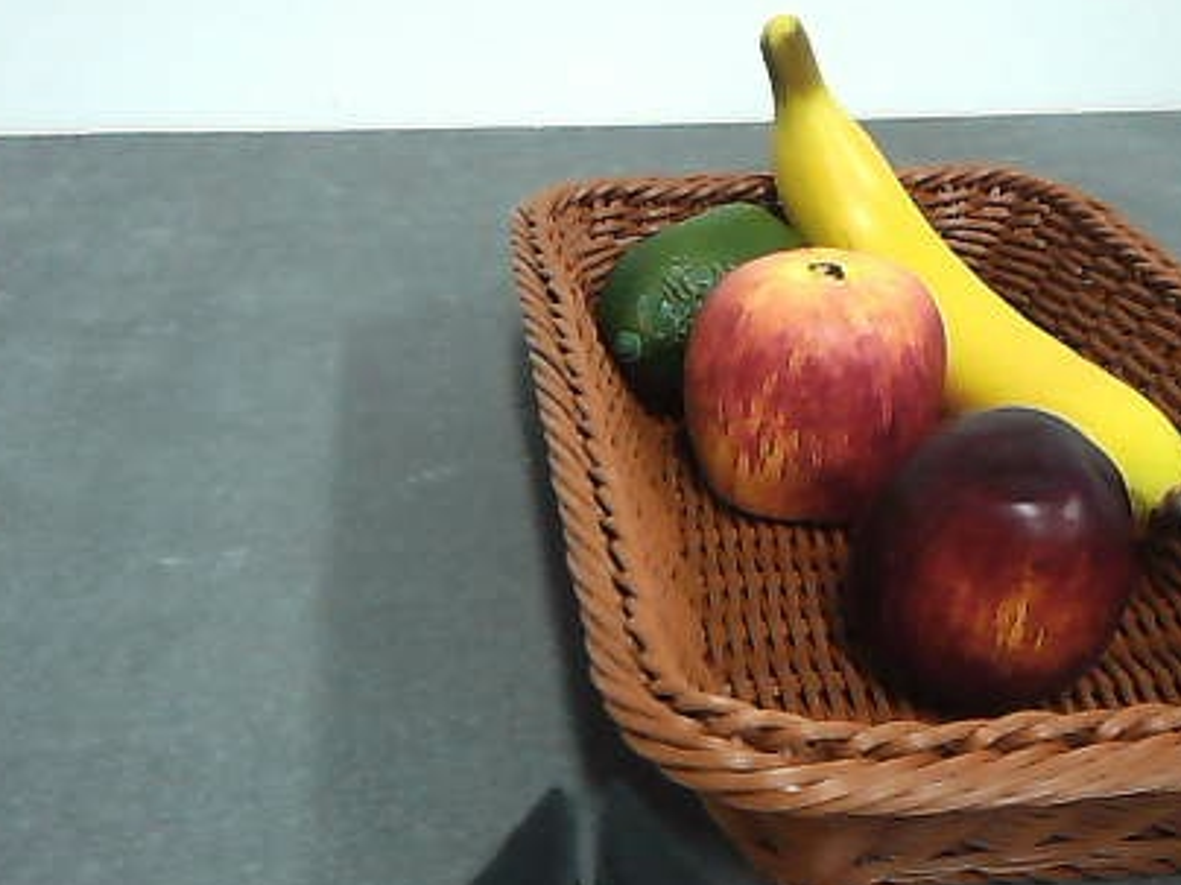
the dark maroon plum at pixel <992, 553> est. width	0.054 meters
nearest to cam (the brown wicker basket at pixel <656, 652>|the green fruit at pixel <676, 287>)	the brown wicker basket
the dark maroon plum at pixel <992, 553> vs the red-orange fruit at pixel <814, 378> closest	the dark maroon plum
